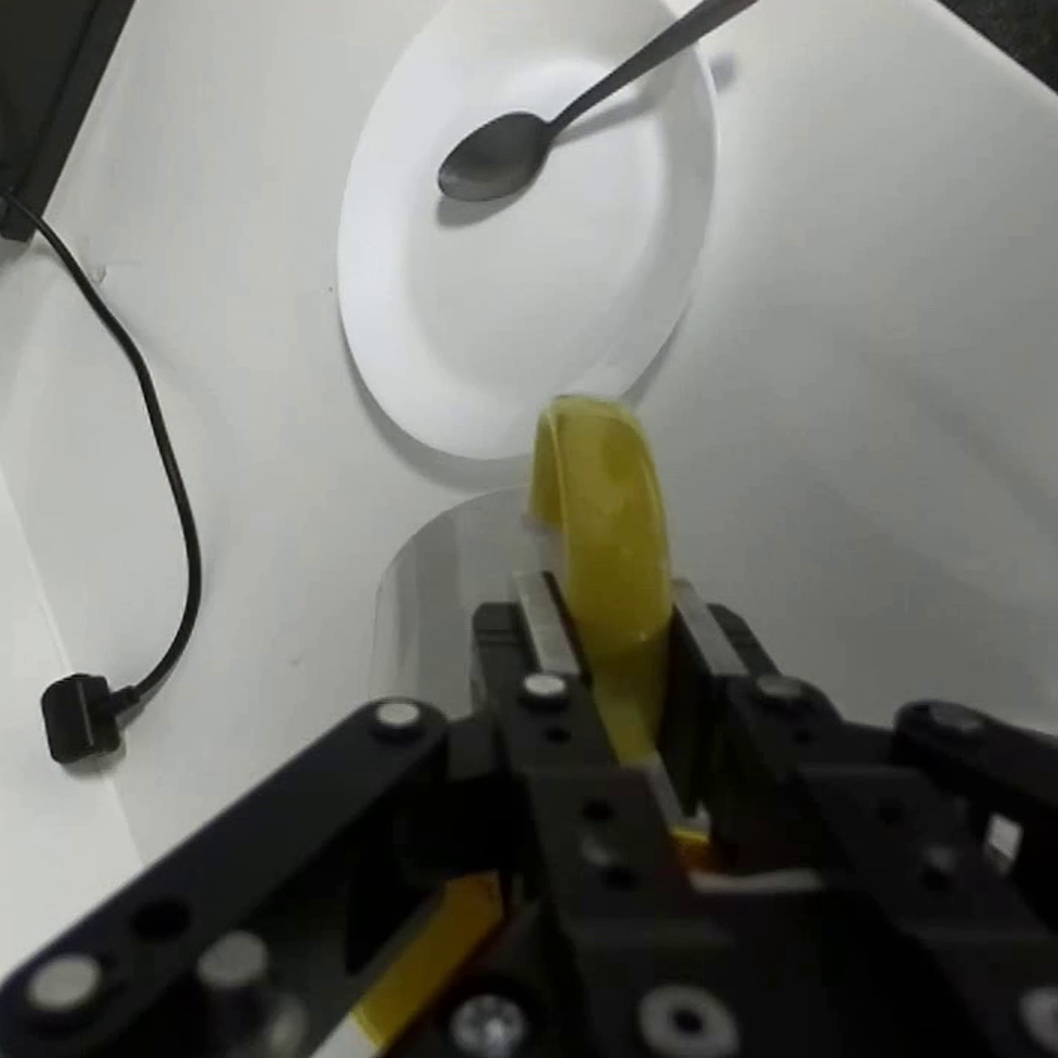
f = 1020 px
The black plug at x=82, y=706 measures 5.1 centimetres across.
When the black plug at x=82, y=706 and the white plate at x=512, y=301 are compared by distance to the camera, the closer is the white plate.
